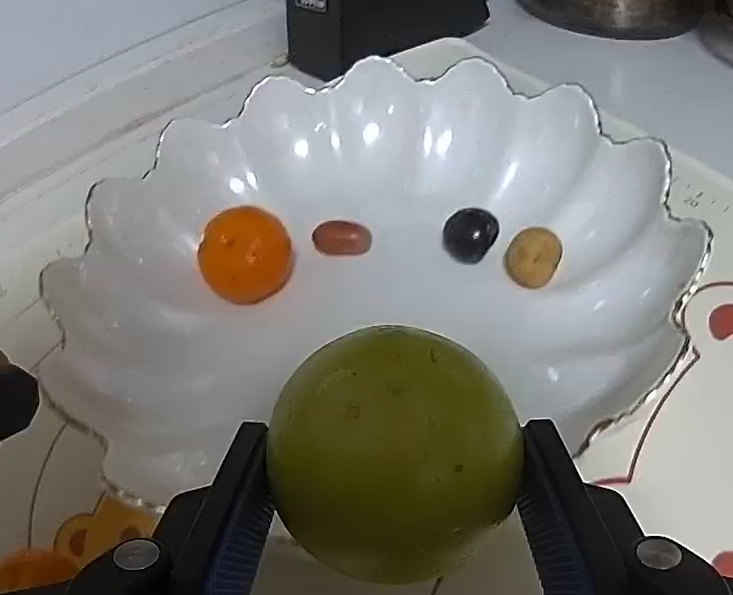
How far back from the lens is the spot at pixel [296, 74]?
~51.2 cm
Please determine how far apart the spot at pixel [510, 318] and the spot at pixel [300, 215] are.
~13.5 cm
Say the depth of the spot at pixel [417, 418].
~9.5 cm
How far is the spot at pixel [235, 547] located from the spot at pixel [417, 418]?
~3.4 cm
